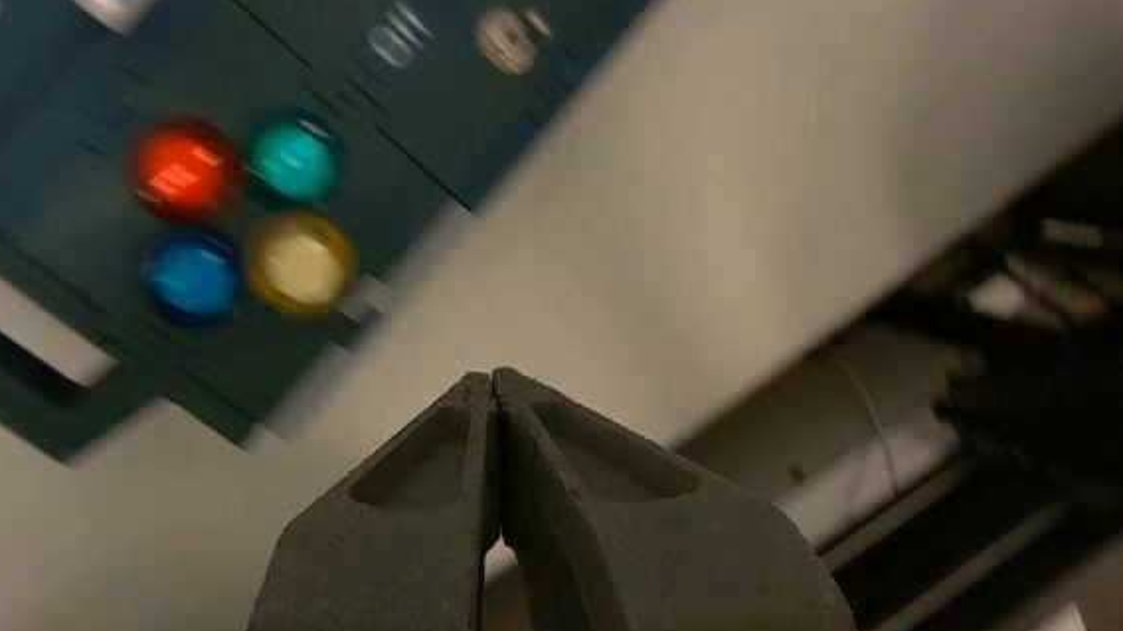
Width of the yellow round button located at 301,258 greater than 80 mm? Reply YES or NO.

NO

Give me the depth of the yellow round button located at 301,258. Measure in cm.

approx. 27.2 cm

